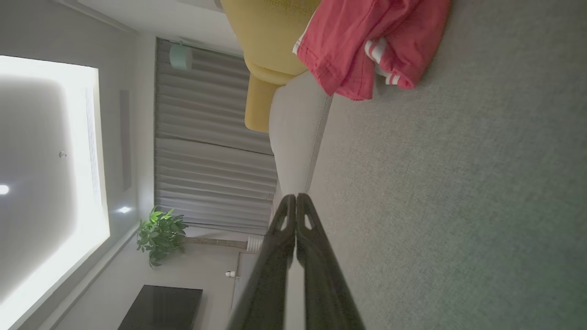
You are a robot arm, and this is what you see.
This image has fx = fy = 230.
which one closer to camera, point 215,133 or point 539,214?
Point 539,214
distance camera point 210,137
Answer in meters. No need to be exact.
Approximately 3.8 meters
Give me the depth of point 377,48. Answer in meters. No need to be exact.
Approximately 0.2 meters
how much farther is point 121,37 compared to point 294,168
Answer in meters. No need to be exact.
Approximately 2.1 meters
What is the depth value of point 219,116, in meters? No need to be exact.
Approximately 3.7 meters
